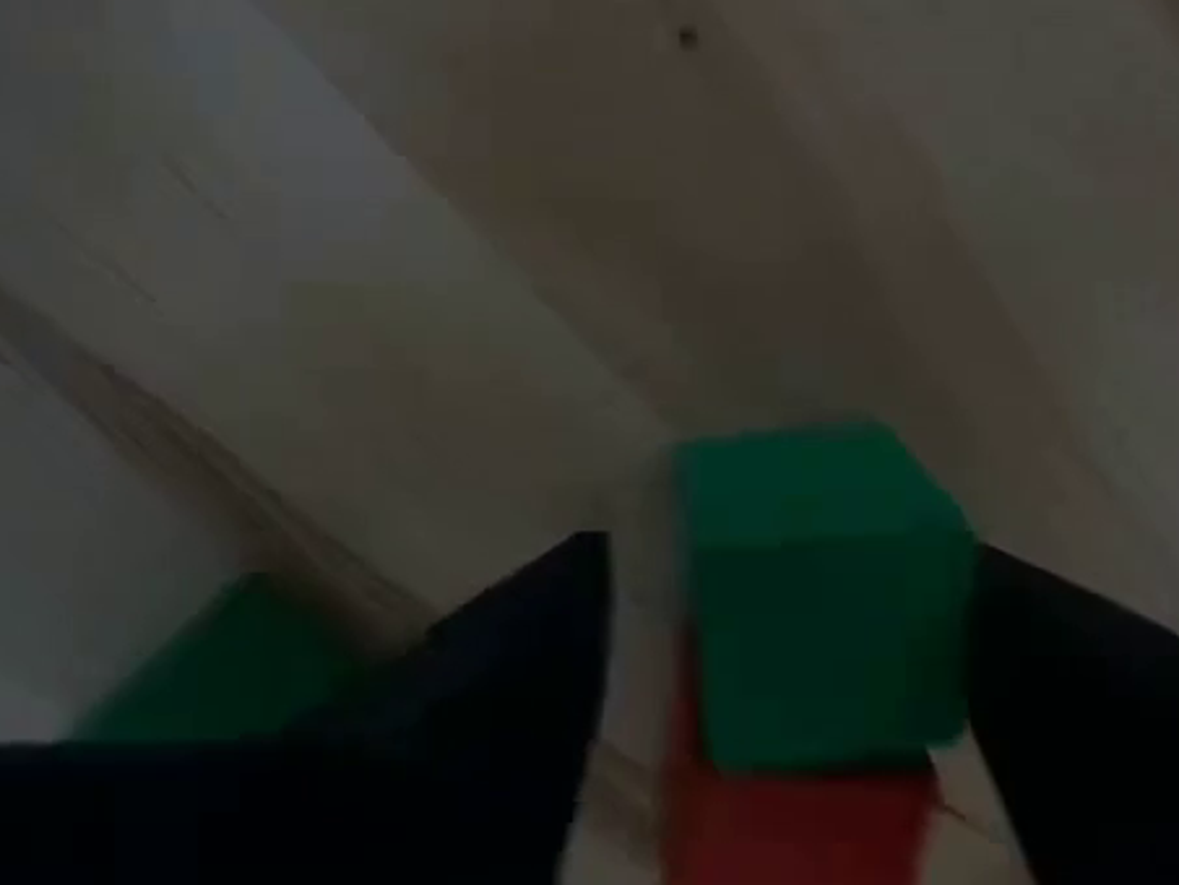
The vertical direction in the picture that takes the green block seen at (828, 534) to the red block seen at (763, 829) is down.
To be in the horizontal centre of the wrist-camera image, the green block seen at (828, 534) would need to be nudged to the left.
